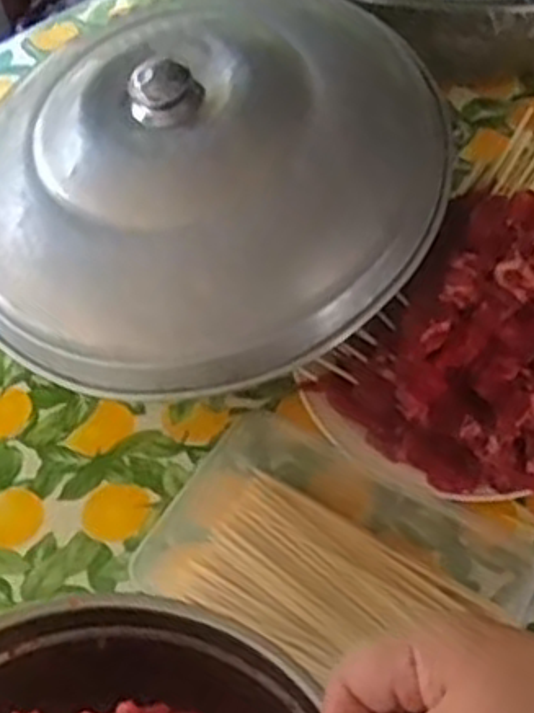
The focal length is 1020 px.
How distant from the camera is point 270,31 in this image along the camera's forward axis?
2.405ft

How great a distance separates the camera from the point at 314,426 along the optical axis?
753 millimetres

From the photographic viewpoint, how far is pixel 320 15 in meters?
0.758

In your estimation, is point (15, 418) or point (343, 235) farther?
point (15, 418)

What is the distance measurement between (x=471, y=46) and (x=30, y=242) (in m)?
0.397

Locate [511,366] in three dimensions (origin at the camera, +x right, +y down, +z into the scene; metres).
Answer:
(0.168, 0.007, 0.690)

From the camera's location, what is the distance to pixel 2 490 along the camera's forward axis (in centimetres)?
73.1

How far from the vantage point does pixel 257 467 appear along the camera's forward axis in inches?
28.99

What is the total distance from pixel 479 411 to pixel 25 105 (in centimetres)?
40.3

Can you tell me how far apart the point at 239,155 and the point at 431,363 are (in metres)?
0.188

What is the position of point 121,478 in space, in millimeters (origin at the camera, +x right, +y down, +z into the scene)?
(-103, 87, 736)

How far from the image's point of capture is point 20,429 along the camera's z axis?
76.7 centimetres

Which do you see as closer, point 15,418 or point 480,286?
point 480,286

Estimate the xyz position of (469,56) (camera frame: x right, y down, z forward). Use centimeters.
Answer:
(16.9, -25.0, 84.2)

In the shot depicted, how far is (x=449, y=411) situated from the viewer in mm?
691

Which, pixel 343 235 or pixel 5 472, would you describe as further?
pixel 5 472

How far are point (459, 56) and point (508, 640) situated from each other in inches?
22.49

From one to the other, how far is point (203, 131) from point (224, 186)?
4.6 centimetres

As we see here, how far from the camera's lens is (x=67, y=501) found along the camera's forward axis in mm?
725

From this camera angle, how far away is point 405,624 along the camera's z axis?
655mm

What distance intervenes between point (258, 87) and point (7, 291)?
21.8 cm
